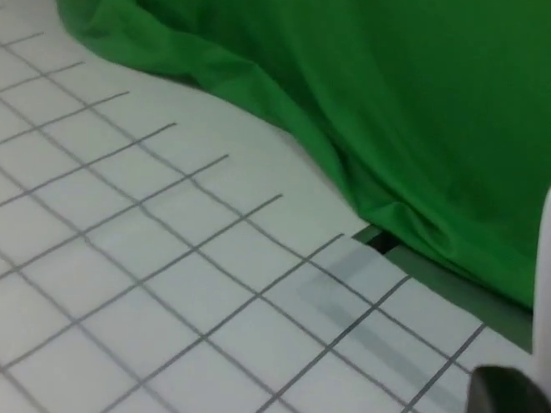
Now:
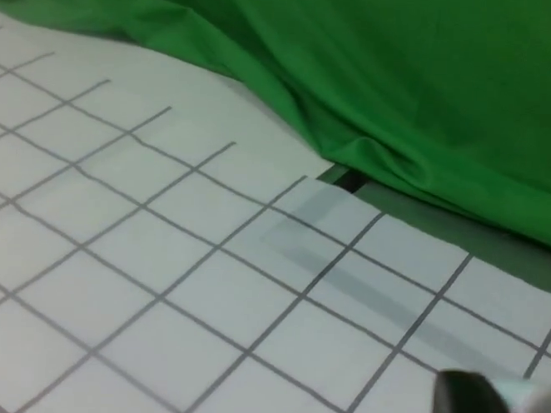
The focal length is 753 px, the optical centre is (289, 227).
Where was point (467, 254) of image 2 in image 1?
[481, 323]
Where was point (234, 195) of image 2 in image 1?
[277, 246]
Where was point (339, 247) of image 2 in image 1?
[366, 305]
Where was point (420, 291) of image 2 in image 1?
[435, 354]
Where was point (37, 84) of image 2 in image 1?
[111, 121]
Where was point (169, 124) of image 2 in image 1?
[225, 171]
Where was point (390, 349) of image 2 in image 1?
[403, 406]
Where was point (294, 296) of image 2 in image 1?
[322, 347]
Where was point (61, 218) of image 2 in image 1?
[123, 254]
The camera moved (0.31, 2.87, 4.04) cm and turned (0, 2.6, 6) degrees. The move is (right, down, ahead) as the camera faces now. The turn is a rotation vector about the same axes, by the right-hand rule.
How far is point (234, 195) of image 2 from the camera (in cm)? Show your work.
Match in image 1: (277, 246)
Lens distortion: small
Without the rotation = (277, 246) rotated by (0, -2.6, -6) degrees = (245, 249)
Parallax in y = 249 − 195 = 54 px
Pixels from centre = 249 − 227 = 22 px
Depth = (focal length × move down − pixels from centre × move ahead) ÷ parallax = (753 × 2.87 − 22 × 4.04) ÷ 54 = (2161.11 − 88.88) ÷ 54 = 2072.23 ÷ 54 = 38.4 cm
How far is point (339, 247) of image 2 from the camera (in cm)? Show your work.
Match in image 1: (366, 305)
Lens distortion: small
Without the rotation = (366, 305) rotated by (0, -2.6, -6) degrees = (339, 298)
Parallax in y = 298 − 247 = 51 px
Pixels from centre = 298 − 227 = 71 px
Depth = (focal length × move down − pixels from centre × move ahead) ÷ parallax = (753 × 2.87 − 71 × 4.04) ÷ 51 = (2161.11 − 286.84) ÷ 51 = 1874.27 ÷ 51 = 36.8 cm
